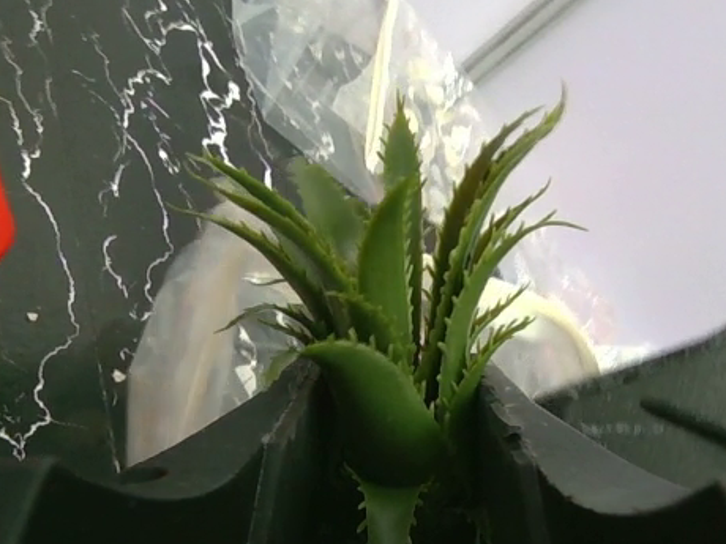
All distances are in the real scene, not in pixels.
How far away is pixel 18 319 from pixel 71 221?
0.071 meters

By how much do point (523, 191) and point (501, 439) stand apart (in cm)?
75.1

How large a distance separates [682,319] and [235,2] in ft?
1.819

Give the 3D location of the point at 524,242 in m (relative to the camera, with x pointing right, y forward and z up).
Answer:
(0.199, 0.746, 0.037)

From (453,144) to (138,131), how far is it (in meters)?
0.417

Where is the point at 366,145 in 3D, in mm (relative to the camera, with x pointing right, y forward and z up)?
(5, 601, 121)

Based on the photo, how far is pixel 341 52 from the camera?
0.637 metres

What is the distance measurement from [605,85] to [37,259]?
67.0 cm

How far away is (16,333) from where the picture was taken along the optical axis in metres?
0.295

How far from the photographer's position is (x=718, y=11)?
668 mm

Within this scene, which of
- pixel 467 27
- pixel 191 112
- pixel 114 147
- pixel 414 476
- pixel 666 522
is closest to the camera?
pixel 666 522

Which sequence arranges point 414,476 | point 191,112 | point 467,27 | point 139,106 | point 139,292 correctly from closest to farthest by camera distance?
point 414,476, point 139,292, point 139,106, point 191,112, point 467,27

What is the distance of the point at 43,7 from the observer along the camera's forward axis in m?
0.424

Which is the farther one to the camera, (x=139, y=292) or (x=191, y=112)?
(x=191, y=112)

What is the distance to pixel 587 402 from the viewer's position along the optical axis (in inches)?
6.23

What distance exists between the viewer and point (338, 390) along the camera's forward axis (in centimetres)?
11.8

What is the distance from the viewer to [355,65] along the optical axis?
2.171ft

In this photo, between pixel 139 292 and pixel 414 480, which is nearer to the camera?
pixel 414 480

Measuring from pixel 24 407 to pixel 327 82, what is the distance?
0.443 metres

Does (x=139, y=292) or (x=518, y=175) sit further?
(x=518, y=175)

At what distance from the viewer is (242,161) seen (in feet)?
1.605

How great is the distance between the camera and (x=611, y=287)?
2.351ft

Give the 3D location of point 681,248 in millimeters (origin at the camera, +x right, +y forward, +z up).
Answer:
(359, 667, 27)
